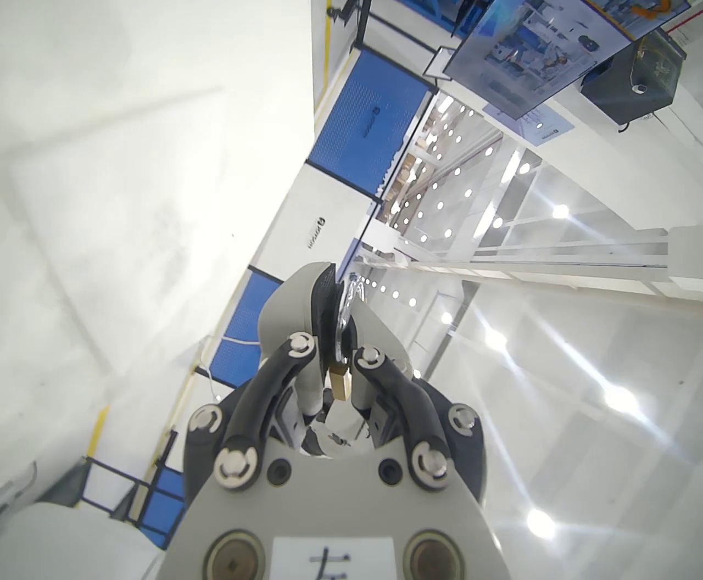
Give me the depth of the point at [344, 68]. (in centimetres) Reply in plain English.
The z-distance from the camera to the point at [344, 68] is 277.9 cm.

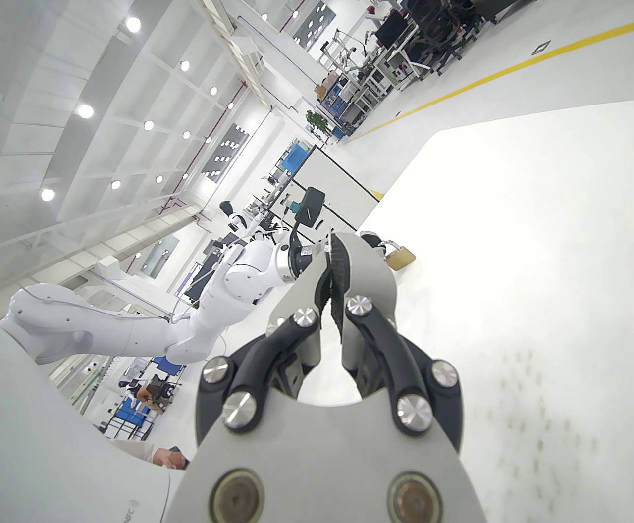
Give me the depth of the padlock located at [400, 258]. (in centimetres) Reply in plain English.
The z-distance from the camera to the padlock located at [400, 258] is 39.5 cm.

